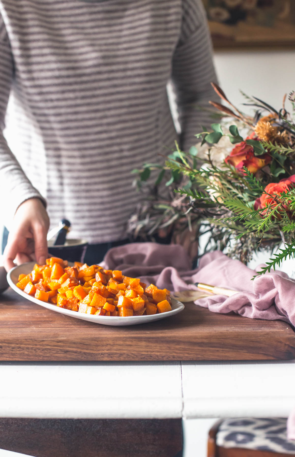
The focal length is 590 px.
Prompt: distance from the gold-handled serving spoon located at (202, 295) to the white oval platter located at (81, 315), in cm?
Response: Roughly 29.4 centimetres.

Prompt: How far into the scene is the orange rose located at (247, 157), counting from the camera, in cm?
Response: Its depth is about 115.8 centimetres.

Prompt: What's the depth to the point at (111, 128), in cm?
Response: The camera is 172.9 centimetres from the point at (111, 128).

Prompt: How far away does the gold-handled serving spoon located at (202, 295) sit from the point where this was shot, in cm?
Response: It's roughly 122.0 centimetres from the lens.

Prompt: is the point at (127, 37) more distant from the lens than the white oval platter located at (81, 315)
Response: Yes

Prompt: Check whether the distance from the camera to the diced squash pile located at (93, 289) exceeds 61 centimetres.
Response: Yes

